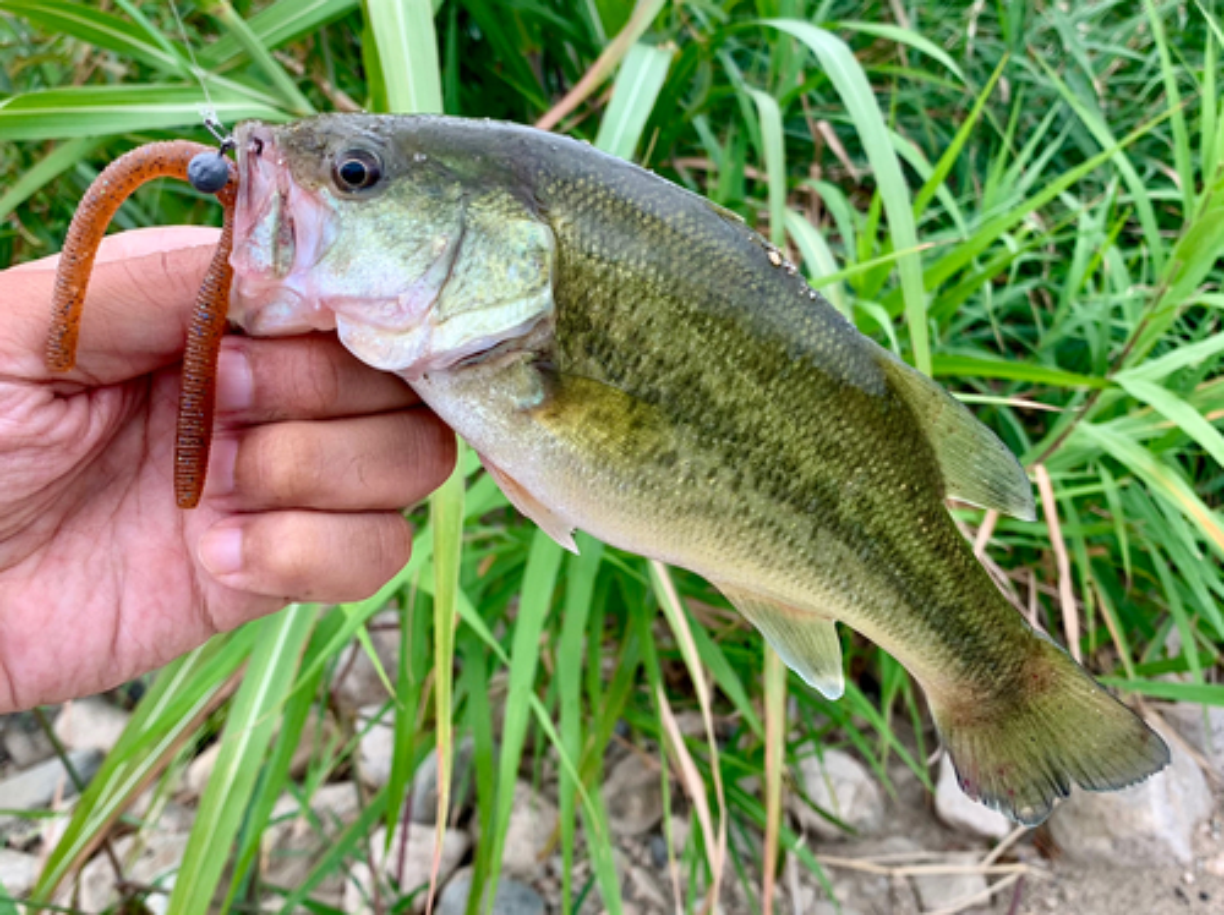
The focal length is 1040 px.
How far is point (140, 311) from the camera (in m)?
0.232
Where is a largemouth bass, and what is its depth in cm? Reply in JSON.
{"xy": [679, 409], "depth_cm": 23.2}
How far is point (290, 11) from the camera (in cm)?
33.8
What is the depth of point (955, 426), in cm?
25.2
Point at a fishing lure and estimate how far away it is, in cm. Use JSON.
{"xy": [204, 311], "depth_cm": 21.5}
